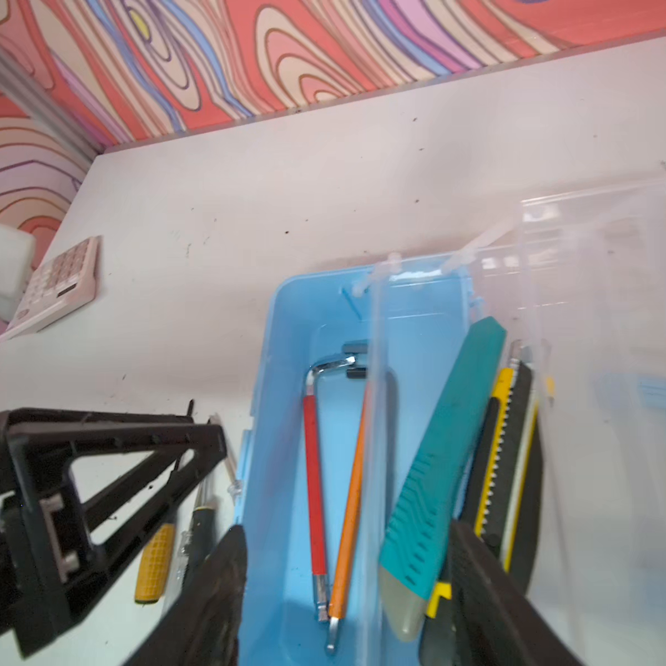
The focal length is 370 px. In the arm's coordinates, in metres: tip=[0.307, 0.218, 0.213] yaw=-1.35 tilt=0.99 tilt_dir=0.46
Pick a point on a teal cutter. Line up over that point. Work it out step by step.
Teal cutter: pixel (415, 535)
Going straight down, the gripper lands at: (413, 542)
Error right in the image ≈ 0.002 m
Error up in the image ≈ 0.003 m
Image right, in the arm's axes = (cos(yaw), sin(yaw)) = (cos(-1.35), sin(-1.35)) = (0.219, -0.976)
Image up, in the arm's axes = (-sin(yaw), cos(yaw)) = (0.976, 0.219)
Move = error right × image right + error up × image up = 0.002 × (0.219, -0.976) + 0.003 × (0.976, 0.219) = (0.003, -0.001) m
New position = tip + move = (0.307, 0.218) + (0.003, -0.001) = (0.310, 0.217) m
Length of the move = √(0.003² + (-0.001)²) = 0.003 m
Lined up to begin with (within 0.02 m)? 0.003 < 0.02, so yes
